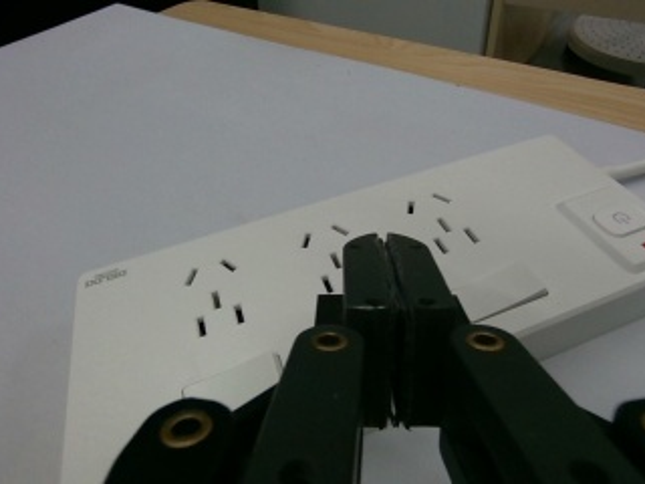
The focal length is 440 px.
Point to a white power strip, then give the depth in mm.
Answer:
[543,232], 155 mm

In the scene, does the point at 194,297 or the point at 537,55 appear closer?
the point at 194,297

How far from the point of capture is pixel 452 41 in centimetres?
128.9

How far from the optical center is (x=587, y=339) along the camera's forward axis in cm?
14.9

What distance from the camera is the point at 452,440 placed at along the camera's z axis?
0.222ft

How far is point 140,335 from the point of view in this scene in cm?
14.5

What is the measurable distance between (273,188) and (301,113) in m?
0.08

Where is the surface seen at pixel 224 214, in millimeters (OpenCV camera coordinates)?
(-48, -14, 221)

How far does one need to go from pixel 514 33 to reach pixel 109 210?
4.757 ft

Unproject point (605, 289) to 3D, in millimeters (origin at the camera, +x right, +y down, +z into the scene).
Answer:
(91, 15, 136)

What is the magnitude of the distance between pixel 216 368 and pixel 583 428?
10.6 centimetres

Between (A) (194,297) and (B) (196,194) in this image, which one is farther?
(B) (196,194)

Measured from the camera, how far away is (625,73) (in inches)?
53.05

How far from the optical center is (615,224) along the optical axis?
15.1 cm

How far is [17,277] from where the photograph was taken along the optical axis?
0.678 feet

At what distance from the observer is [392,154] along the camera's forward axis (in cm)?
24.0

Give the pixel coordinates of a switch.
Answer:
(619, 218)

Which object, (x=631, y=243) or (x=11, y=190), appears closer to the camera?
(x=631, y=243)

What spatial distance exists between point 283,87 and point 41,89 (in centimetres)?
19.8
